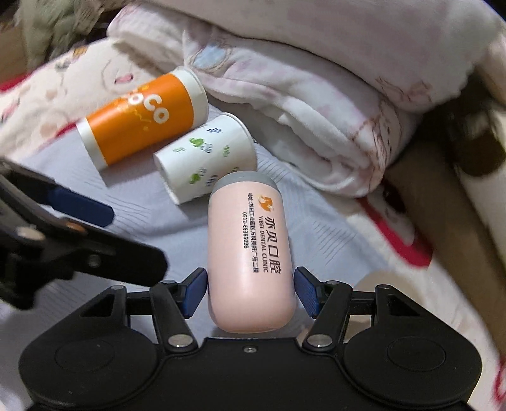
(1) If the orange paper cup and the beige bottle at (252, 294) were towed in a line straight toward the camera, would the beige bottle at (252, 294) be in front?
Solution: Yes
(2) If this photo were mirrored by mistake, on which side of the orange paper cup would the beige bottle at (252, 294) appear, right or left?
Solution: Left
(3) Someone meant to say 'the right one' of the beige bottle at (252, 294) and the orange paper cup, as the camera sees them, but said 'the left one' by mistake. Which did they intend, the orange paper cup or the beige bottle at (252, 294)?
Solution: The beige bottle
(4) In the OpenGL convention, where the camera looks down the negative z axis, which object has the more negative z value, the beige bottle at (252, 294) or the orange paper cup?
Solution: The orange paper cup
